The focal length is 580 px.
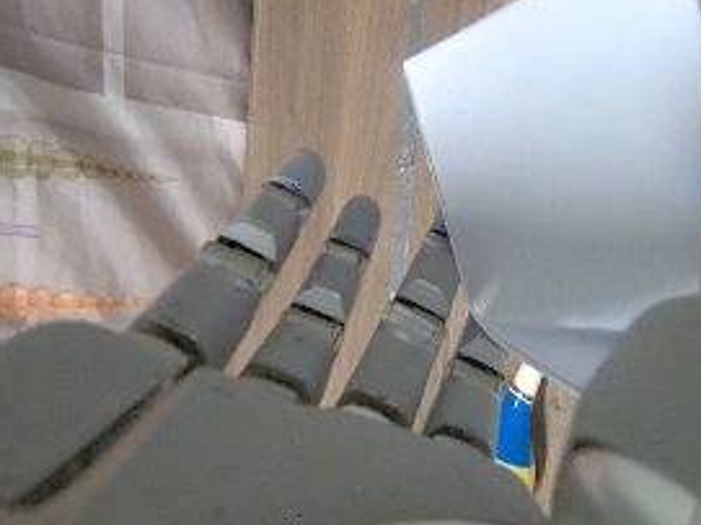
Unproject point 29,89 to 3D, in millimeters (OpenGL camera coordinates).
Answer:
(-251, 129, -512)

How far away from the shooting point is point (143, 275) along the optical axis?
1.909 feet

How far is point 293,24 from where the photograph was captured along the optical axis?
1.801ft

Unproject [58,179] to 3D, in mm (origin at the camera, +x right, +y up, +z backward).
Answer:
(-238, 64, -529)

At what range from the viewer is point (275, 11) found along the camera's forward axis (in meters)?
0.573

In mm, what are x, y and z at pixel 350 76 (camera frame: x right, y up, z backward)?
(4, 141, -482)

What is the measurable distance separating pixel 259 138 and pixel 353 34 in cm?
16.2

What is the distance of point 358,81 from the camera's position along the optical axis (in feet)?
1.548

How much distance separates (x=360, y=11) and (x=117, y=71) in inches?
9.21

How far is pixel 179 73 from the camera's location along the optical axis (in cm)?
58.9

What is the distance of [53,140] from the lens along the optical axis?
1.716 feet

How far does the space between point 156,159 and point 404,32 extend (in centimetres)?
27.8

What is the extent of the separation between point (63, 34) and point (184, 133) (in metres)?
0.120

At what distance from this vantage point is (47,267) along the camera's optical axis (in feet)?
1.764

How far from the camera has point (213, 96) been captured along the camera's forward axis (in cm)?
61.0

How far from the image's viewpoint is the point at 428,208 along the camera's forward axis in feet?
1.348

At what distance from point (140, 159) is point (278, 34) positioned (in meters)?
0.167

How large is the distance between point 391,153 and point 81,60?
290 millimetres
